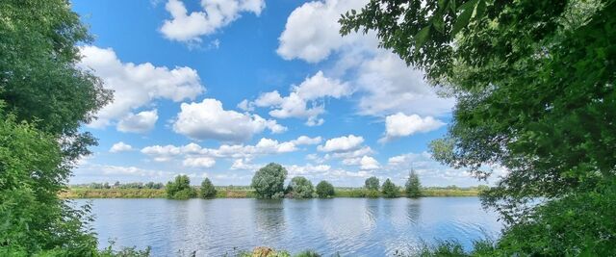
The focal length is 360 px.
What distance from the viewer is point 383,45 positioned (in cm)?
550

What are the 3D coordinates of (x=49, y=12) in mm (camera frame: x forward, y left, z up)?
(13828, 9950, 4447)

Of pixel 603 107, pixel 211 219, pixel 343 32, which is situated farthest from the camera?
pixel 211 219

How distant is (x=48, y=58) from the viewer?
14125mm

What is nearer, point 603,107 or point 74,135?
point 603,107

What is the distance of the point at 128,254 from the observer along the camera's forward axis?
1079 centimetres

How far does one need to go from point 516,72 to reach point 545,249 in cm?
268

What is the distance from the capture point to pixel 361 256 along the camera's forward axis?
24203 mm

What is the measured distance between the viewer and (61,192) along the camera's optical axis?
1117 cm

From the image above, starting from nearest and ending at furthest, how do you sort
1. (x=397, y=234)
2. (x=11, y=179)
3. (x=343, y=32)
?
(x=343, y=32), (x=11, y=179), (x=397, y=234)

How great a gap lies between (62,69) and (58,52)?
4355 mm

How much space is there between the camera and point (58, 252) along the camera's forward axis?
6215mm

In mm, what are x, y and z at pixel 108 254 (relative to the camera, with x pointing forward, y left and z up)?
(7949, 4420, -2791)

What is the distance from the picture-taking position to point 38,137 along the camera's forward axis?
33.4 feet

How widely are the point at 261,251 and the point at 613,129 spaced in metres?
16.6

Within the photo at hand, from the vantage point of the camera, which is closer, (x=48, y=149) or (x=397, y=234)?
(x=48, y=149)

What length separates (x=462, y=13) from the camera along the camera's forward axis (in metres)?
1.28

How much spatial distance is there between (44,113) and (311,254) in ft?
43.7

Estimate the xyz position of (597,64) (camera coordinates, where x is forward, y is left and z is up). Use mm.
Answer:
(2480, -1997, 439)

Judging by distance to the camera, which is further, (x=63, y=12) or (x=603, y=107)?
(x=63, y=12)

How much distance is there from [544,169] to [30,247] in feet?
27.5

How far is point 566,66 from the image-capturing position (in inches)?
115

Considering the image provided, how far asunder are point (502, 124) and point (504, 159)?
13.6 m
